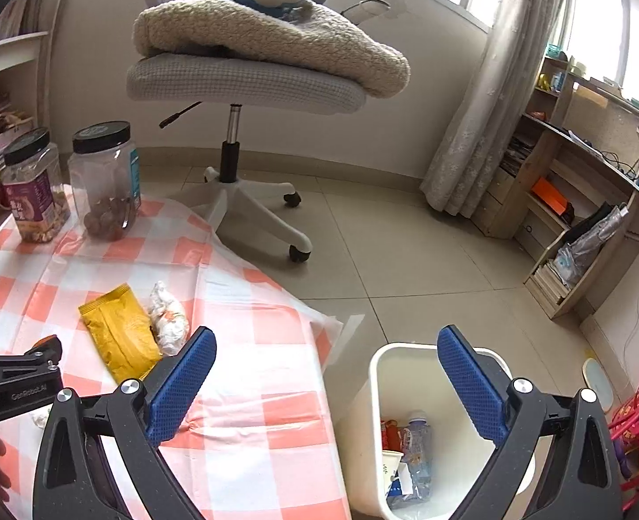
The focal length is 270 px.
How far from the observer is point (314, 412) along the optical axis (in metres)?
0.231

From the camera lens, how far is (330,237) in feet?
3.020

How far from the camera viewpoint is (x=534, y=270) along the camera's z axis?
3.209 ft

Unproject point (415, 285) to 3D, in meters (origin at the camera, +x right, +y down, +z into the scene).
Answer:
(0.308, 0.083, 0.837)

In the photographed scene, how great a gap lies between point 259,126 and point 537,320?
4.782 feet

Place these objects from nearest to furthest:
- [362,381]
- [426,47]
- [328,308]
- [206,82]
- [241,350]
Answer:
[241,350] < [206,82] < [362,381] < [328,308] < [426,47]

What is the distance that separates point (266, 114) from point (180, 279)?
995mm

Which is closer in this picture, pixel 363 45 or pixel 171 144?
pixel 363 45

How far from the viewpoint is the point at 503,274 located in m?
1.043

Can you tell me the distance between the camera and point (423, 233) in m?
1.118

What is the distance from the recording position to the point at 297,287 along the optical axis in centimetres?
71.7

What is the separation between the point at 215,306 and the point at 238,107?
0.543 metres

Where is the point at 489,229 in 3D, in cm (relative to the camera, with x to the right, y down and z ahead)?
(92.4, -16.0, 127.3)

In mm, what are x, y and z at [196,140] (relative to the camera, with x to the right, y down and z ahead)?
(-554, -532, 1051)

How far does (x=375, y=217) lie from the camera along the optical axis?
1.117 m

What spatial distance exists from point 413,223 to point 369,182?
353mm

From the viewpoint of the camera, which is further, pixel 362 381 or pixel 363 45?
pixel 362 381

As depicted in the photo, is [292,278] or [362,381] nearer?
[362,381]

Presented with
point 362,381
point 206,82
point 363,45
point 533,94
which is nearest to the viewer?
point 206,82

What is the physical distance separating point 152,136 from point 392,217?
114.8 cm

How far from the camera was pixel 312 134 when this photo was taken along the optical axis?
45.78 inches

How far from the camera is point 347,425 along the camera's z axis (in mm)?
317

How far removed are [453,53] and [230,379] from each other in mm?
1536
